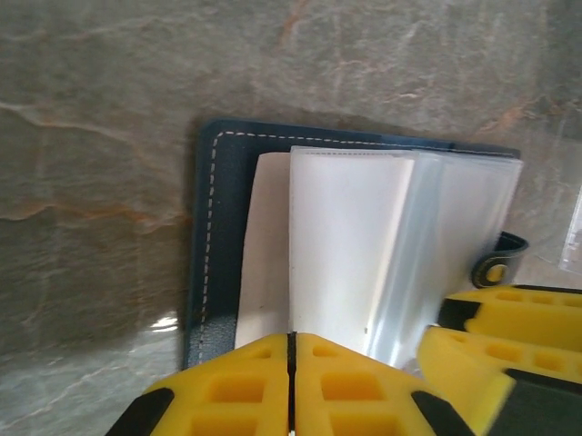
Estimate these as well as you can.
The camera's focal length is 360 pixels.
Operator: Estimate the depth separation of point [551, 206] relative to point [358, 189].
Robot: 0.112 m.
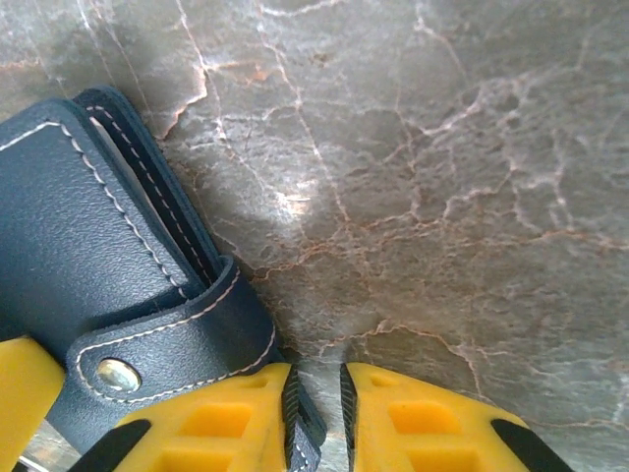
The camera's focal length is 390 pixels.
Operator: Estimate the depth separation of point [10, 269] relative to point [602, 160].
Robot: 0.031 m.
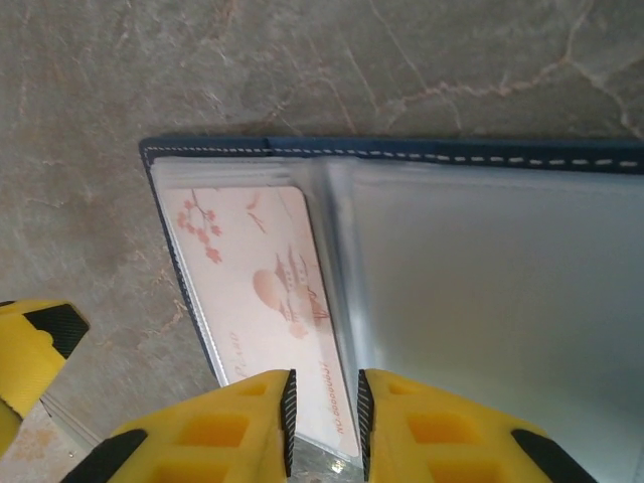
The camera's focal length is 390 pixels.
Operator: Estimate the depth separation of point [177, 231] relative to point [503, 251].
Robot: 0.051 m.
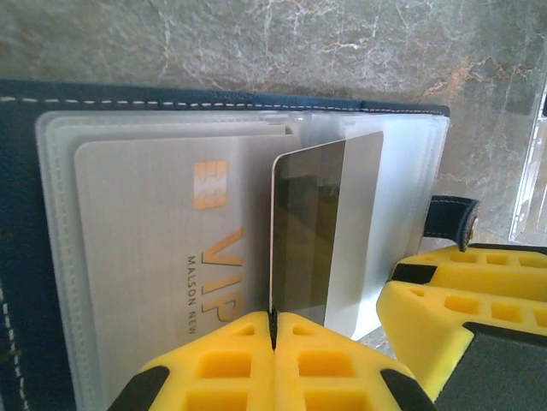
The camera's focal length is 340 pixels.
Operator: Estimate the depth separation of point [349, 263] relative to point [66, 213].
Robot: 0.058 m.
